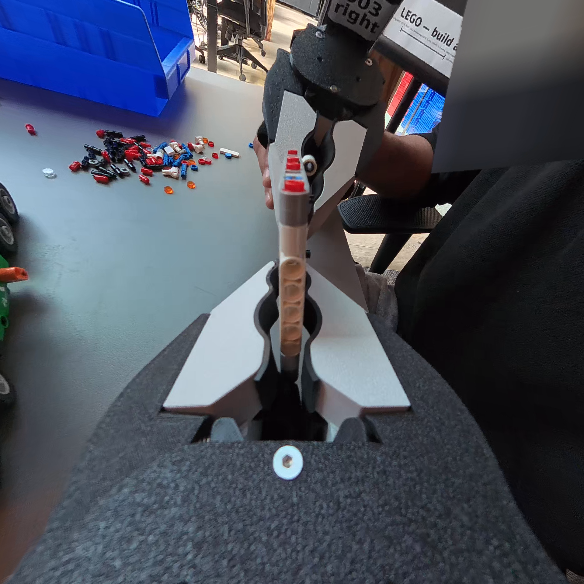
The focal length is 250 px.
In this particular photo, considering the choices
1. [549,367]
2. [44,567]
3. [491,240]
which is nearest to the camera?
[44,567]

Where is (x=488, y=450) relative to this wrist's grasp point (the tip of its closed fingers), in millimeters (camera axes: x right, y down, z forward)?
(44, 50, -97)

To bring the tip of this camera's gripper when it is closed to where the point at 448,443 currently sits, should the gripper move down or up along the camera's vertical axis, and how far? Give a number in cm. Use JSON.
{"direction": "down", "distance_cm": 4.9}

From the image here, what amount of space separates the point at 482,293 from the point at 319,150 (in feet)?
0.726

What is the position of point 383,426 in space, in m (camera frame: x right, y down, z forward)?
(0.022, 0.033, 0.060)

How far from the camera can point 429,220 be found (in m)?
0.427

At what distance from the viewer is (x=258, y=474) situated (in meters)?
0.048

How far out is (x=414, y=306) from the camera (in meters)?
0.349

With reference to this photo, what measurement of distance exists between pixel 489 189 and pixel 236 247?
0.292 metres

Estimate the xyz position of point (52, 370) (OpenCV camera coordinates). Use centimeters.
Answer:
(-13.8, 4.5, 14.1)

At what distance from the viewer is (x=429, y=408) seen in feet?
0.209

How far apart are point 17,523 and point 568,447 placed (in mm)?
345

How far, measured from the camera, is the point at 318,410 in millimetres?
75

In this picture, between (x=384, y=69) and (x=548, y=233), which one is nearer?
(x=548, y=233)

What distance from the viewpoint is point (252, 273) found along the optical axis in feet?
0.719

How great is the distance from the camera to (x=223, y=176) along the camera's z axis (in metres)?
0.292

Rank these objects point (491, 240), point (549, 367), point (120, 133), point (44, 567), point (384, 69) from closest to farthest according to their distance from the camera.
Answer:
1. point (44, 567)
2. point (549, 367)
3. point (491, 240)
4. point (120, 133)
5. point (384, 69)

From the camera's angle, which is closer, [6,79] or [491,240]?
[491,240]

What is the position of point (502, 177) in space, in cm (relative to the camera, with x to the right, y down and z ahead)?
(23.0, -12.5, 26.7)

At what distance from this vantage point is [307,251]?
238 millimetres

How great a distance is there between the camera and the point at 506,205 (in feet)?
0.810

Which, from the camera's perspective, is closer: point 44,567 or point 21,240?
point 44,567

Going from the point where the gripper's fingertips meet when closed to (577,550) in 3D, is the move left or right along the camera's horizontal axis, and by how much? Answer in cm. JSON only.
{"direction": "right", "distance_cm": 21.2}

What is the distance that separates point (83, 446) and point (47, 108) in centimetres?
36.7

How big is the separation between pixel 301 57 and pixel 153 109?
253 mm

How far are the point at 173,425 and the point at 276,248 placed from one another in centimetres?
20.2

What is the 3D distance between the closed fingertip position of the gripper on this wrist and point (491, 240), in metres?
0.232
